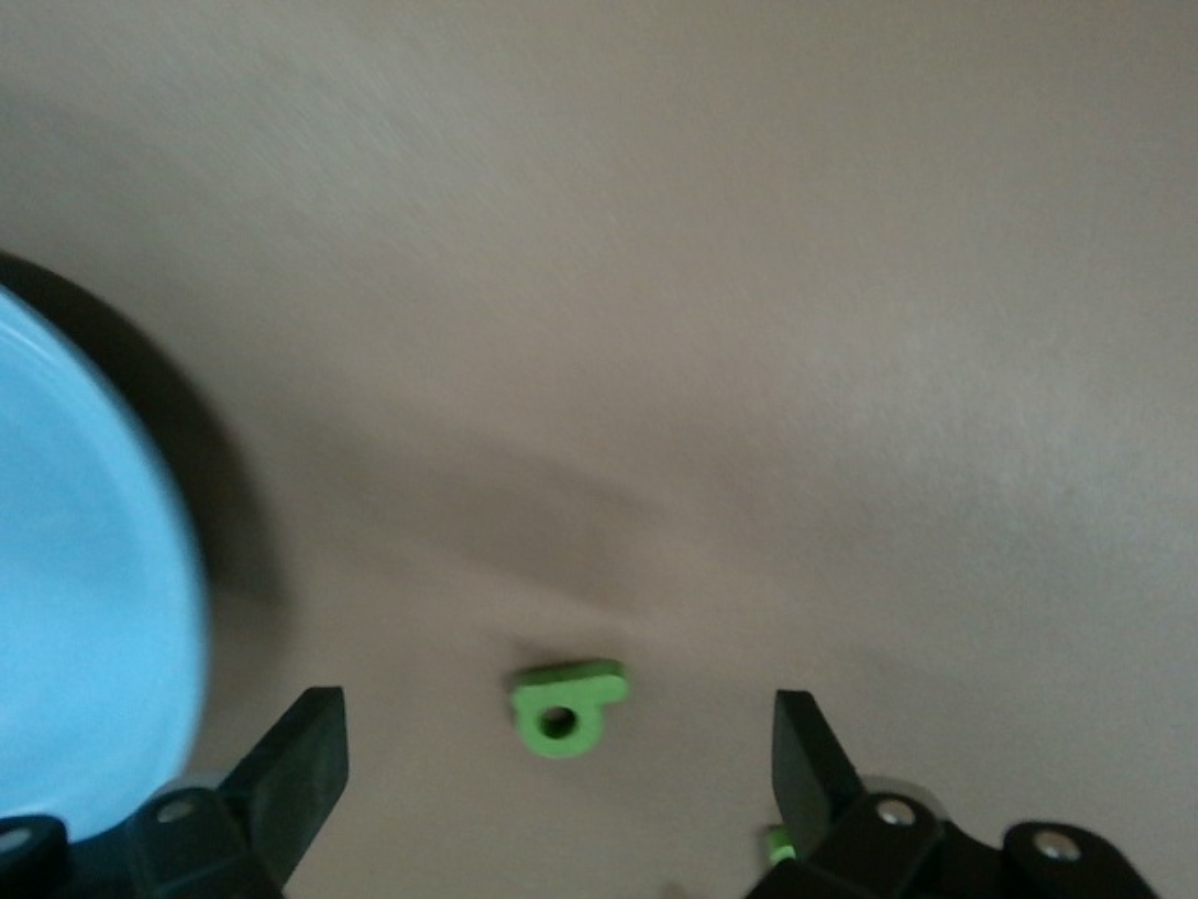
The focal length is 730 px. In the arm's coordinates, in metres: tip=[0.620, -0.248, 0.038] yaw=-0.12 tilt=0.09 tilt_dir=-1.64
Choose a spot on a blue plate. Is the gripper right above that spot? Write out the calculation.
Blue plate: pixel (102, 590)
Going straight down, the gripper lands at: (568, 645)
Offset right in the image ≈ -0.126 m
Offset up in the image ≈ 0.021 m
Image right, in the arm's axes = (cos(yaw), sin(yaw)) = (cos(-0.12), sin(-0.12)) = (0.993, -0.120)
Image up, in the arm's axes = (-sin(yaw), cos(yaw)) = (0.120, 0.993)
Move = offset right × image right + offset up × image up = -0.126 × (0.993, -0.120) + 0.021 × (0.120, 0.993) = (-0.123, 0.036) m
New position = tip + move = (0.620, -0.248) + (-0.123, 0.036) = (0.497, -0.212) m
Length of the move = √((-0.123)² + 0.036²) = 0.128 m
Lined up (within 0.02 m)? 0.128 ≥ 0.02, so no
